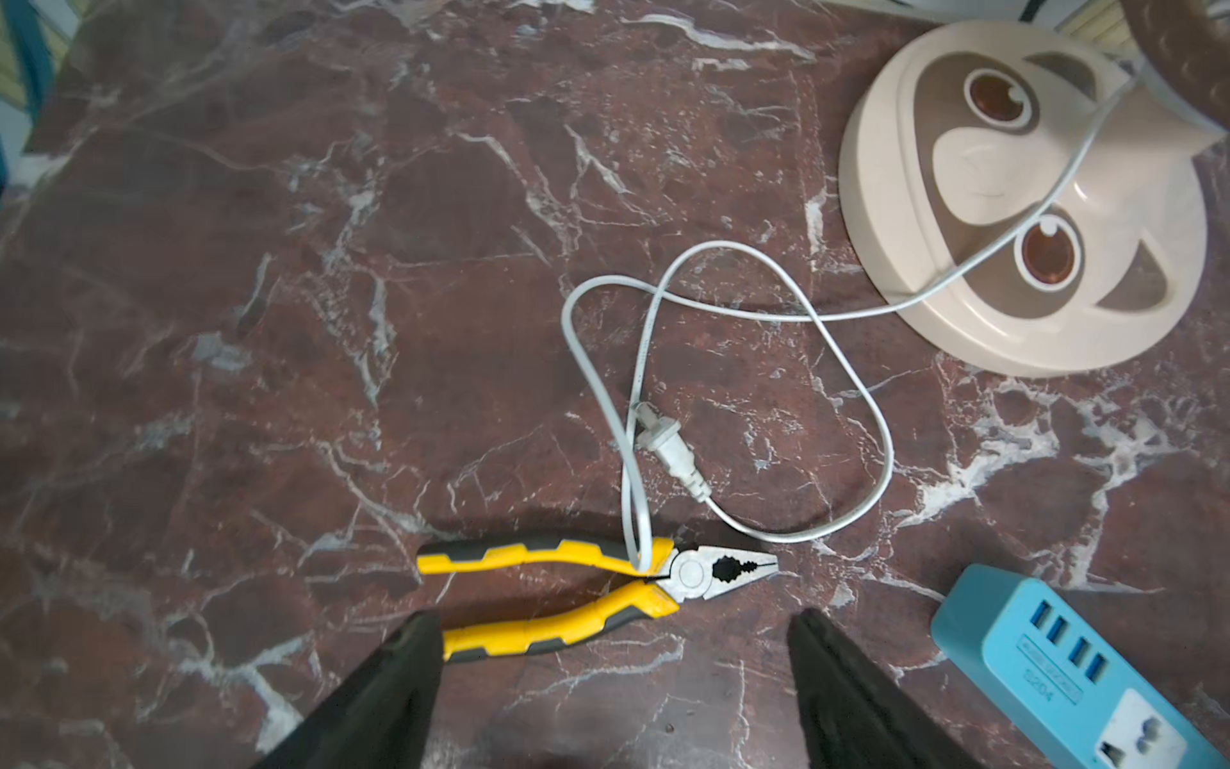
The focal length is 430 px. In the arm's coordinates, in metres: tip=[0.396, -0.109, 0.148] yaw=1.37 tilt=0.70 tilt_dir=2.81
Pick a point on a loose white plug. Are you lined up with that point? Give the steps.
Loose white plug: pixel (665, 452)
Spot straight below the gripper: (588, 551)
Error right in the image ~ 0.037 m
Error up in the image ~ 0.043 m
Image right, in the arm's axes = (cos(yaw), sin(yaw)) = (cos(1.37), sin(1.37)) = (0.199, 0.980)
Image up, in the arm's axes = (-sin(yaw), cos(yaw)) = (-0.980, 0.199)
Move = error right * image right + error up * image up = 0.037 * (0.199, 0.980) + 0.043 * (-0.980, 0.199) = (-0.035, 0.045) m
Goal = tip + move = (0.396, -0.109) + (-0.035, 0.045) = (0.361, -0.064) m
Distance to move = sqrt((-0.035)**2 + 0.045**2) = 0.057 m
Lined up (within 0.02 m)? 0.057 >= 0.02, so no
